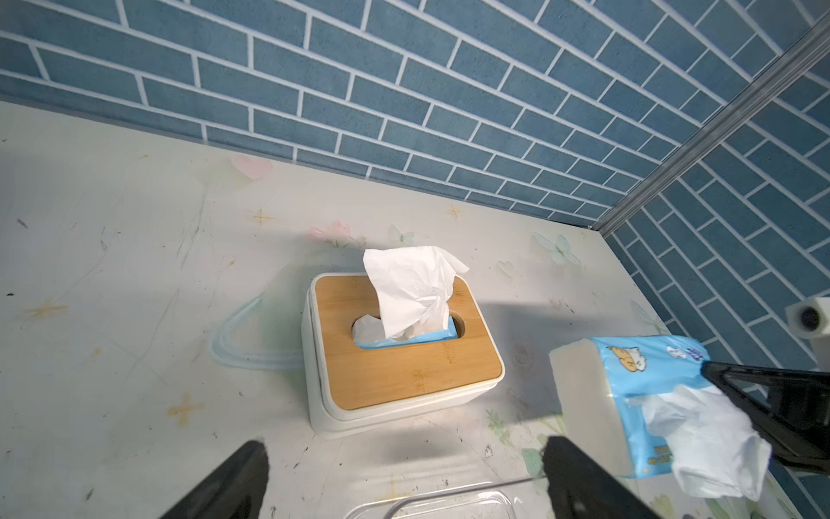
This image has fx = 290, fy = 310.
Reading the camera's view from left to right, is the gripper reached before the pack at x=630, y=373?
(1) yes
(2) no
(1) yes

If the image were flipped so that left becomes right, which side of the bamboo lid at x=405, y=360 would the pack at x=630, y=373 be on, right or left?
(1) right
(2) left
(2) left

